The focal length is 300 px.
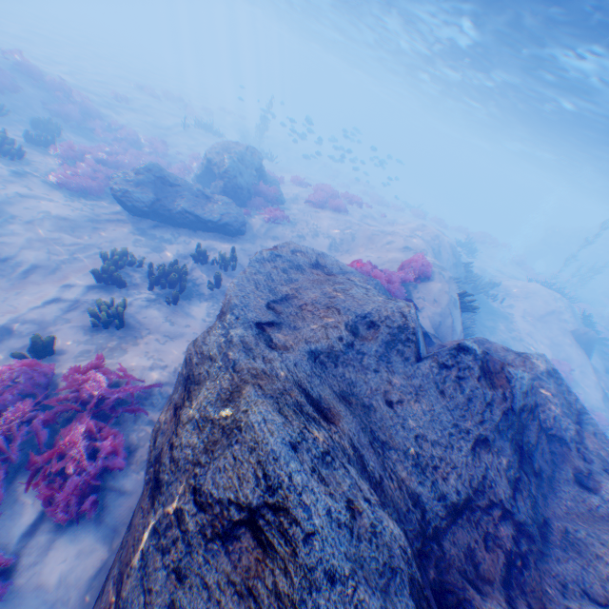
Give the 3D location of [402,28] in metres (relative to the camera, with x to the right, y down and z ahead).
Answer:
(7.27, -20.40, 22.47)

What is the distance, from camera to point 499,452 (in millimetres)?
4809

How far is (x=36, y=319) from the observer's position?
7.38 meters

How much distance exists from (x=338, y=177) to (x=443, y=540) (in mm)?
42448

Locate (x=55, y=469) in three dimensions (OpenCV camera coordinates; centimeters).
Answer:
(-377, 250, 461)

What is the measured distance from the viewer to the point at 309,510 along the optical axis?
273cm

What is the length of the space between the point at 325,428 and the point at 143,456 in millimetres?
3493

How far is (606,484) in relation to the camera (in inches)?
205

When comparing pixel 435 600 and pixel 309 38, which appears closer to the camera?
pixel 435 600

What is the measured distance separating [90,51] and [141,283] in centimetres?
3752

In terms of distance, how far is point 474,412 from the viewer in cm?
491

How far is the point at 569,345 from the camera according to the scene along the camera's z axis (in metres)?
17.7

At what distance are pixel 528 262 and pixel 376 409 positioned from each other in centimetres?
5491

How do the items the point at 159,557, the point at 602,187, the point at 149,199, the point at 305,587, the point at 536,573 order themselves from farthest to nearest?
the point at 602,187, the point at 149,199, the point at 536,573, the point at 159,557, the point at 305,587

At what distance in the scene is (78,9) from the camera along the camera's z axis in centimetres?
5453

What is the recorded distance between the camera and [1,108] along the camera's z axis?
13.8 m

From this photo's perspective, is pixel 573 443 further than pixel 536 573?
Yes

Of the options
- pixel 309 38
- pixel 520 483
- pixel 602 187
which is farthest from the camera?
pixel 309 38

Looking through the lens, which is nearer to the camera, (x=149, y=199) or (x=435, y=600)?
(x=435, y=600)

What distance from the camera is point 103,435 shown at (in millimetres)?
5031

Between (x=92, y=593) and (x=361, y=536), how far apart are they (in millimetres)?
3999

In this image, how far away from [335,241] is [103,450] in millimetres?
12831

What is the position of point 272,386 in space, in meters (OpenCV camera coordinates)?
(-0.42, 1.07, 3.97)
